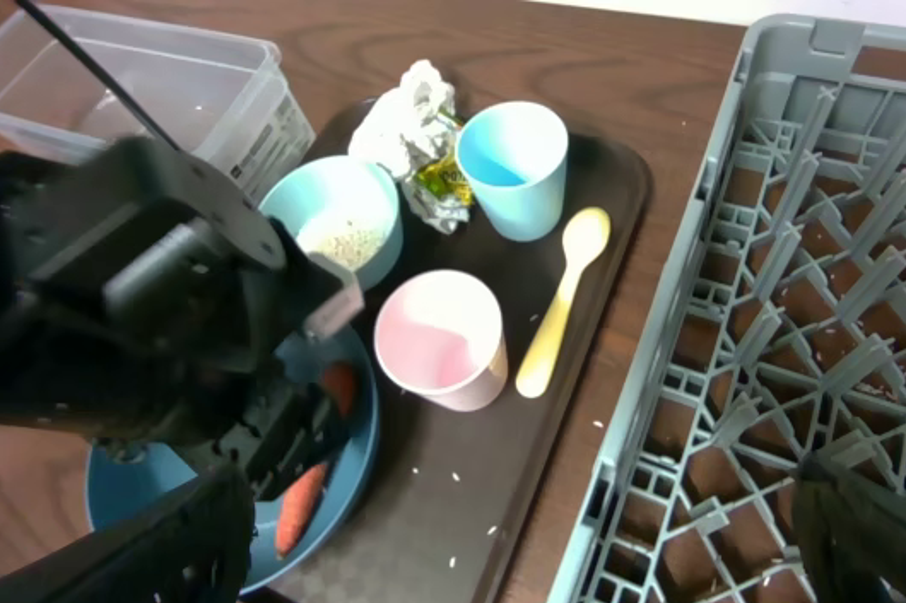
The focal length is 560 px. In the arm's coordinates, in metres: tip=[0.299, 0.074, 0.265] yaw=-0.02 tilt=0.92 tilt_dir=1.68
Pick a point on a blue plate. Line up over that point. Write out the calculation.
Blue plate: pixel (127, 485)
Where the gripper would land: (577, 560)
Offset right in the picture: about -0.309 m
Offset up in the picture: about 0.049 m
Picture right, in the arm's axes = (cos(yaw), sin(yaw)) = (cos(-0.02), sin(-0.02)) = (1.000, -0.020)
Picture up, in the arm's axes = (-sin(yaw), cos(yaw)) = (0.020, 1.000)
Move = offset right * picture right + offset up * picture up = -0.309 * (1.000, -0.020) + 0.049 * (0.020, 1.000) = (-0.308, 0.055) m
New position = tip + move = (0.299, 0.074) + (-0.308, 0.055) = (-0.009, 0.129) m
Distance to move = sqrt((-0.308)^2 + 0.055^2) = 0.313 m
Lined up already (within 0.02 m)? 0.313 >= 0.02, so no
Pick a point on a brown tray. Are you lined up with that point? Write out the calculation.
Brown tray: pixel (382, 571)
Where the gripper would land: (577, 560)
Offset right in the picture: about -0.130 m
Offset up in the picture: about -0.002 m
Picture right, in the arm's axes = (cos(yaw), sin(yaw)) = (cos(-0.02), sin(-0.02)) = (1.000, -0.020)
Picture up, in the arm's axes = (-sin(yaw), cos(yaw)) = (0.020, 1.000)
Move = offset right * picture right + offset up * picture up = -0.130 * (1.000, -0.020) + (-0.002) * (0.020, 1.000) = (-0.130, 0.001) m
New position = tip + move = (0.299, 0.074) + (-0.130, 0.001) = (0.169, 0.075) m
Distance to move = sqrt((-0.130)^2 + 0.001^2) = 0.130 m
Lined up (within 0.02 m)? 0.130 >= 0.02, so no
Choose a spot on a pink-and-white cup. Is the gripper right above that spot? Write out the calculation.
Pink-and-white cup: pixel (441, 357)
Where the gripper would land: (577, 560)
Offset right in the picture: about -0.095 m
Offset up in the picture: about 0.135 m
Picture right, in the arm's axes = (cos(yaw), sin(yaw)) = (cos(-0.02), sin(-0.02)) = (1.000, -0.020)
Picture up, in the arm's axes = (-sin(yaw), cos(yaw)) = (0.020, 1.000)
Move = offset right * picture right + offset up * picture up = -0.095 * (1.000, -0.020) + 0.135 * (0.020, 1.000) = (-0.092, 0.137) m
New position = tip + move = (0.299, 0.074) + (-0.092, 0.137) = (0.207, 0.211) m
Distance to move = sqrt((-0.092)^2 + 0.137^2) = 0.165 m
Lined up (within 0.02 m)? 0.165 >= 0.02, so no
